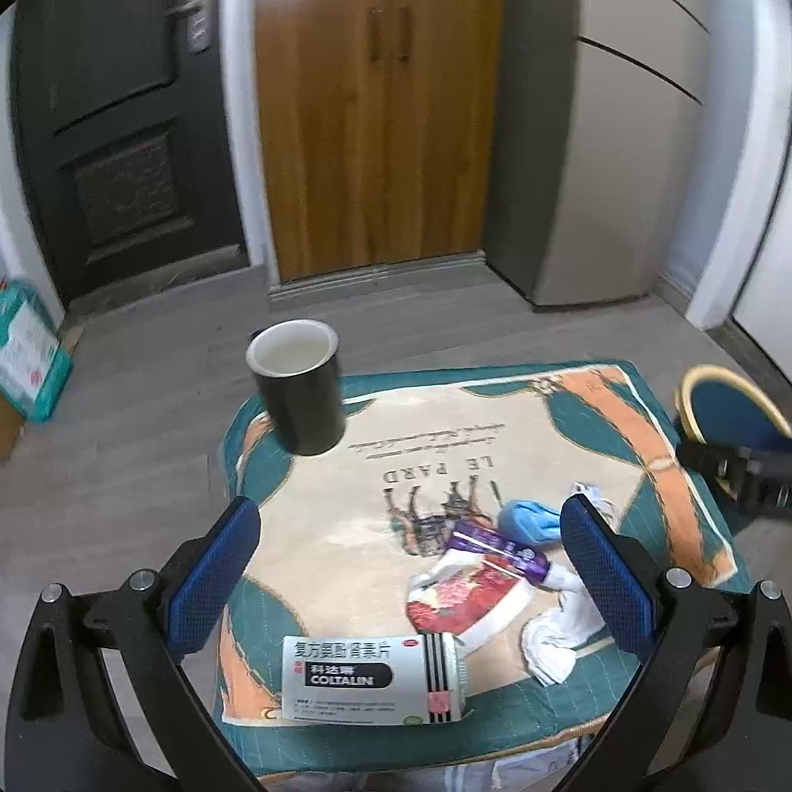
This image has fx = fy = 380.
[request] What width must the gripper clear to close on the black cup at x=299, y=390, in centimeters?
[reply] About 7.6cm.
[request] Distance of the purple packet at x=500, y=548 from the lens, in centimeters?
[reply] Depth: 28.1cm.
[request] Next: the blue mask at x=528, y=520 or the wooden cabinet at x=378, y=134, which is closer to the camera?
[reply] The blue mask is nearer.
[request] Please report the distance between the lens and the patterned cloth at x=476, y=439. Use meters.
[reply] It's about 0.396m away.
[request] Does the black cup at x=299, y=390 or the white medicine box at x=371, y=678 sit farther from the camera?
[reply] The black cup is further away.
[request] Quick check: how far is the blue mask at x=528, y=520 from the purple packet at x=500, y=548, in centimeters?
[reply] 3.3cm or so.
